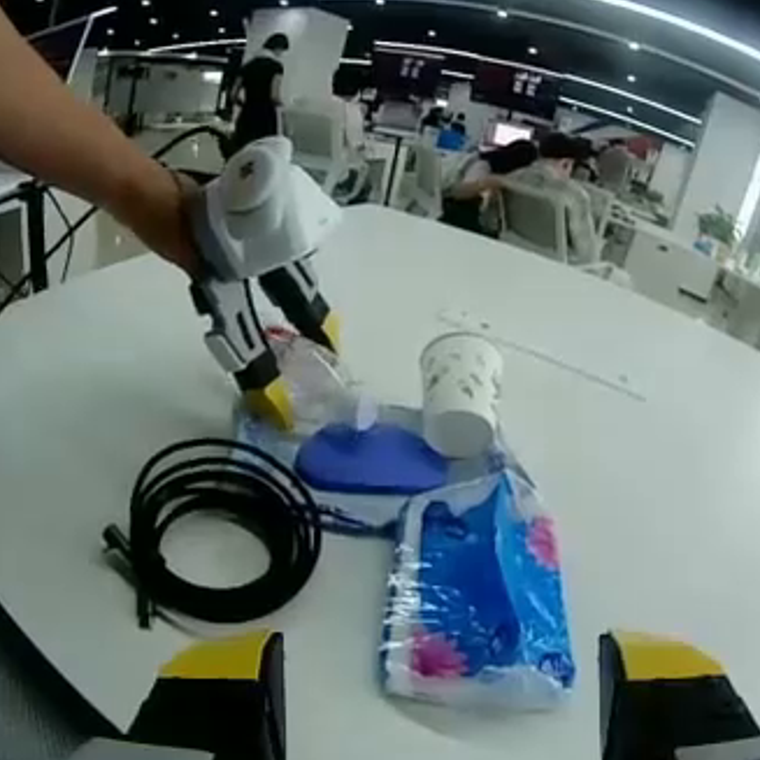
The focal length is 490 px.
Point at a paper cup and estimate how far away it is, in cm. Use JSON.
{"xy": [461, 366], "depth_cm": 37.2}
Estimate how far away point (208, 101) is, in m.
4.163
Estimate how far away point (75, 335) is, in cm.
41.1
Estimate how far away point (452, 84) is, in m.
3.089
